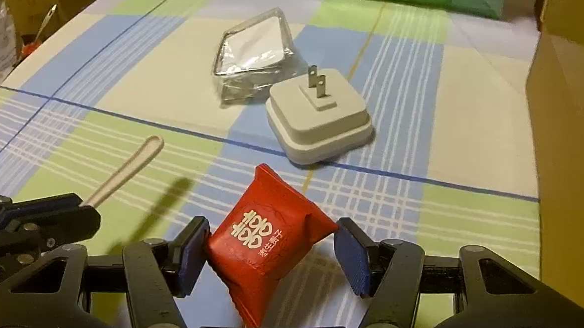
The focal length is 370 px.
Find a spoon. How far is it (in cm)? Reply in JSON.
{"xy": [129, 170], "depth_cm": 24.5}
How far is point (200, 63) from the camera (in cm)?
32.8
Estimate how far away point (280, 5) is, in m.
0.391
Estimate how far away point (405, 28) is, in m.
0.332
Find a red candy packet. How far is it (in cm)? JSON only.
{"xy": [268, 239], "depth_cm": 12.2}
